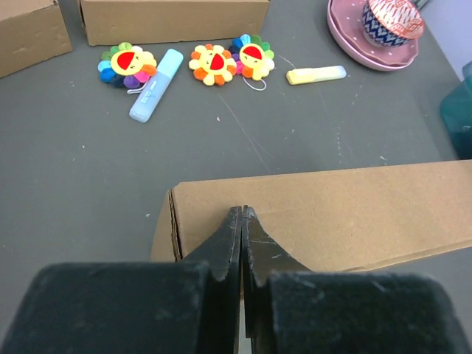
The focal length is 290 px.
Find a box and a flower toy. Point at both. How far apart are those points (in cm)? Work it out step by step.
Box: at (113, 22), depth ~ 35.5 cm
Flower toy: at (127, 66), depth ~ 35.7 cm
Gap across the image ~ 5.7 cm
Depth gap = 35.7 - 35.5 = 0.2 cm
Straight-line distance = sqrt(gap across the image**2 + depth gap**2) = sqrt(5.7**2 + 0.2**2) = 5.7 cm
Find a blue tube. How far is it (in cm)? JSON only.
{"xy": [148, 99], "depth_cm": 35.3}
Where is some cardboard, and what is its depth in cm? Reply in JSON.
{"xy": [364, 219], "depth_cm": 17.1}
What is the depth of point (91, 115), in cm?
33.7
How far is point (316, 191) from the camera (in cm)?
17.0
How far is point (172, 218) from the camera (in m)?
0.141
